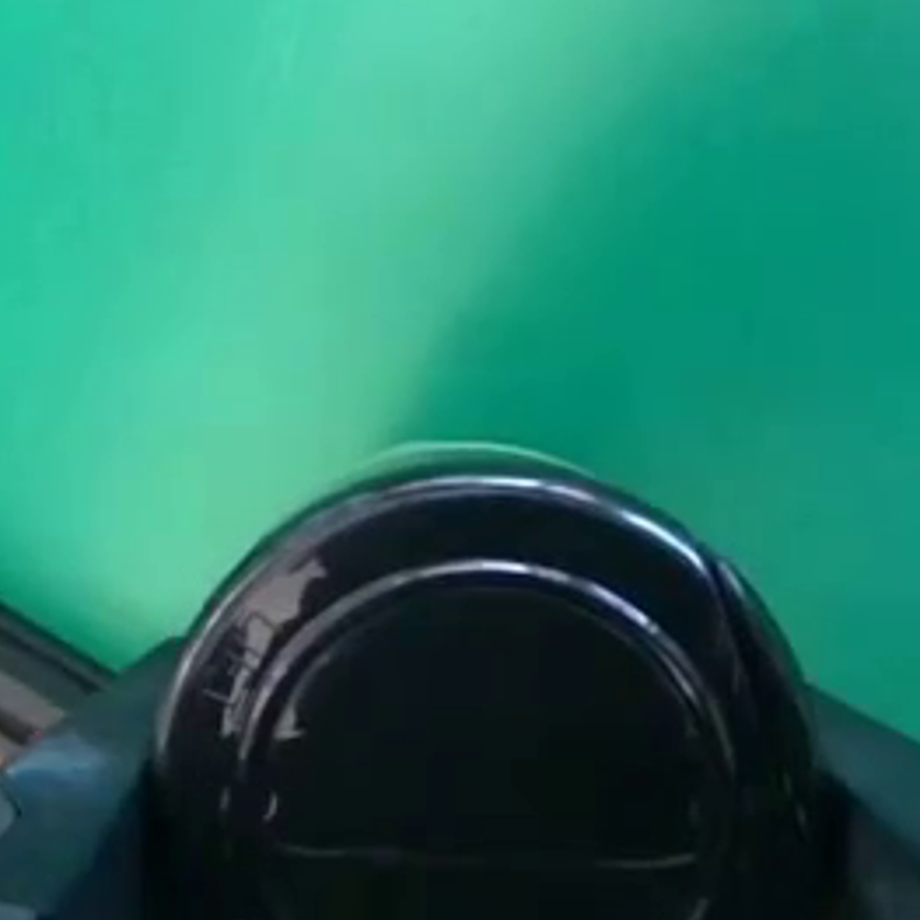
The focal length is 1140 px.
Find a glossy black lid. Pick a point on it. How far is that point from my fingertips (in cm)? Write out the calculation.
Where the fingertips would meet: at (430, 702), depth ≈ 11.0 cm
Glossy black lid: at (491, 753), depth ≈ 7.5 cm
Ahead = object depth − fingertip depth = 7.5 − 11.0 = -3.5 cm
Right of the fingertips ≈ 0.1 cm
Down from the fingertips ≈ -0.3 cm
Distance = √(ahead² + right² + down²) = √((-3.5)² + 0.1² + (-0.3)²) = 3.5 cm
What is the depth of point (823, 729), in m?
0.083
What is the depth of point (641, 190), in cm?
17.3
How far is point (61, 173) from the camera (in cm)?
19.6
